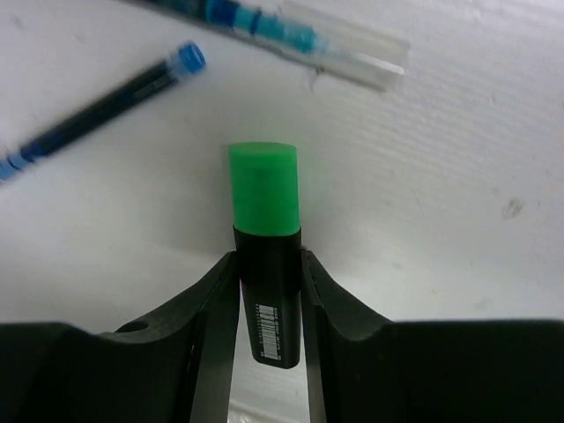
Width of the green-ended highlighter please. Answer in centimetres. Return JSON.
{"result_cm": 2.4}
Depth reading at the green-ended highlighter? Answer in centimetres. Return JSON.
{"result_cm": 11.8}
